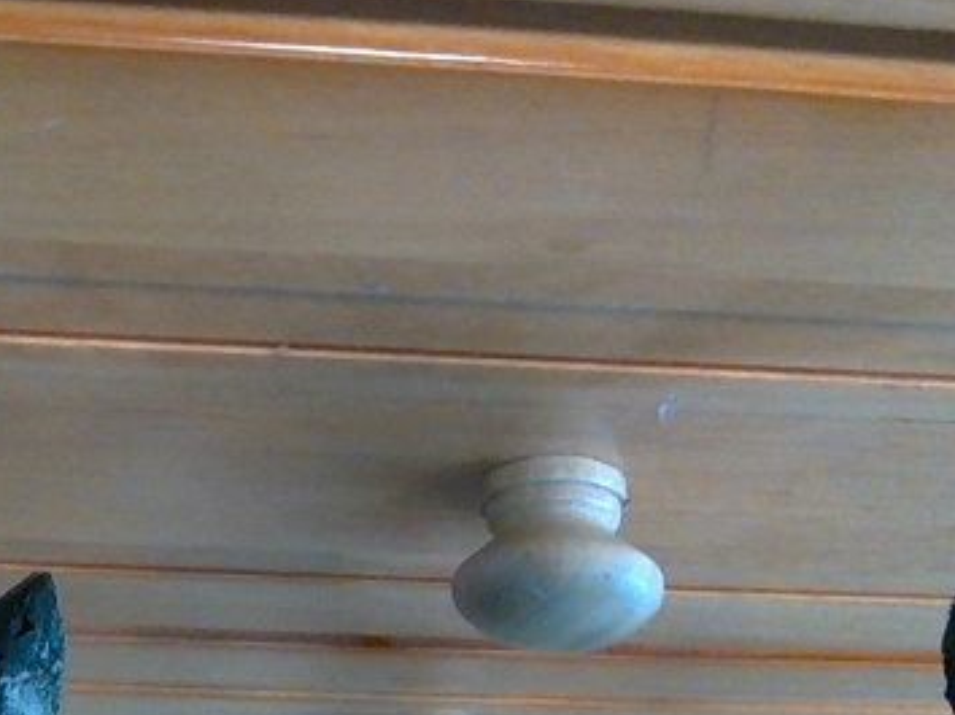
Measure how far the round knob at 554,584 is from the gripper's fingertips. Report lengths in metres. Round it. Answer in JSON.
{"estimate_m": 0.02}
